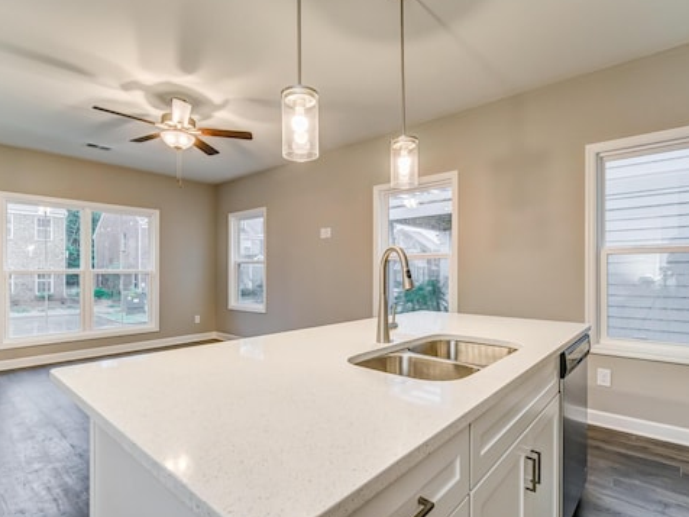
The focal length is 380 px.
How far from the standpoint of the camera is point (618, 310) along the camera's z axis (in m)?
2.81

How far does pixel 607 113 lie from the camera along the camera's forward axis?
282 centimetres

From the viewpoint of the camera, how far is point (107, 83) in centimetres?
292

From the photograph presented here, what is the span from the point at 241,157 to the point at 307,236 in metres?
1.34

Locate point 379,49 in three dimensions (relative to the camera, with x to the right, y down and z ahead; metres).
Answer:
(0.24, -1.41, 2.59)

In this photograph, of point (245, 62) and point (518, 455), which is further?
point (245, 62)

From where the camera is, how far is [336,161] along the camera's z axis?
457 cm

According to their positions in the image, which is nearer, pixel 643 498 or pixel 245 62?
pixel 643 498

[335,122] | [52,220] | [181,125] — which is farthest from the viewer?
[52,220]

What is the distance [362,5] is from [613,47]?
1746 millimetres

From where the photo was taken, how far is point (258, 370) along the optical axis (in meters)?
1.19

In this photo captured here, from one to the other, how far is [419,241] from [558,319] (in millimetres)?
1482

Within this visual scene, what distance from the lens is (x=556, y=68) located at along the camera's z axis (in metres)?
2.84

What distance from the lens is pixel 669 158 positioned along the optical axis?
268cm

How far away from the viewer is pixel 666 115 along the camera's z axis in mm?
2611

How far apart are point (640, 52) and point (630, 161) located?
0.72m

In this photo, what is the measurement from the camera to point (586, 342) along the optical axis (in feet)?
6.18

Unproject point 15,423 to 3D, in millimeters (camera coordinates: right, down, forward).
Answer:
(-2491, 1249, 2773)

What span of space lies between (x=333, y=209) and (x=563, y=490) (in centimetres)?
357

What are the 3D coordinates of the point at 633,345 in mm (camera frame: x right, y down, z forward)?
(2059, 623, 2704)

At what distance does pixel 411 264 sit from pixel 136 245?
4.03 metres

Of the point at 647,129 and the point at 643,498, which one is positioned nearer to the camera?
the point at 643,498

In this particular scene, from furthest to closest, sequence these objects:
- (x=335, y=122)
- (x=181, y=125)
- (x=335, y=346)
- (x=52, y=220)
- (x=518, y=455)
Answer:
(x=52, y=220)
(x=335, y=122)
(x=181, y=125)
(x=335, y=346)
(x=518, y=455)
